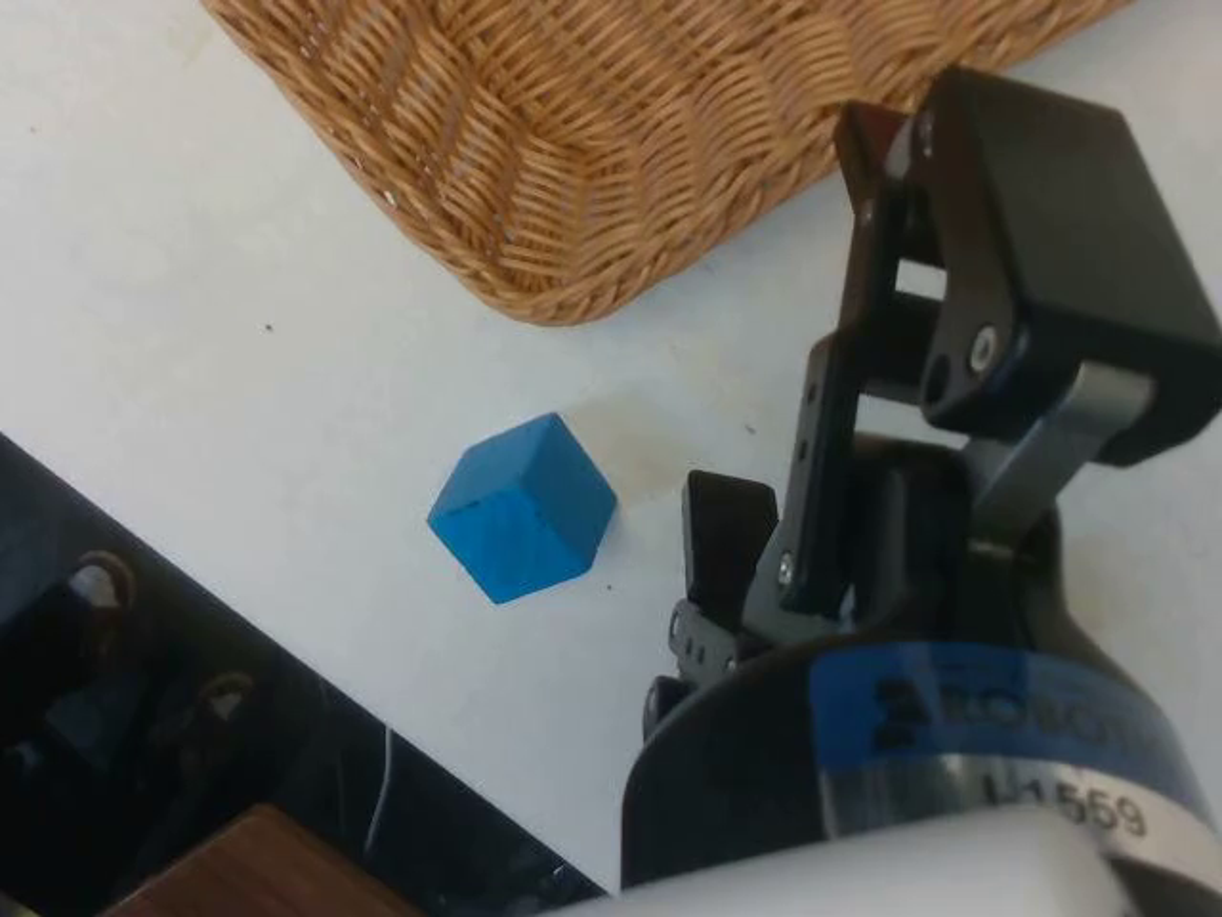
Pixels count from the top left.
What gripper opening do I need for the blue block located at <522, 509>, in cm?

Probably around 6.8 cm.

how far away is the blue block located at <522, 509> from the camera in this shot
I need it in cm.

Roughly 44.2 cm.

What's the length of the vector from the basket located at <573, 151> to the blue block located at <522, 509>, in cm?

About 13.3 cm apart.

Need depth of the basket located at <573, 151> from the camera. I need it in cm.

39.2 cm from the camera.

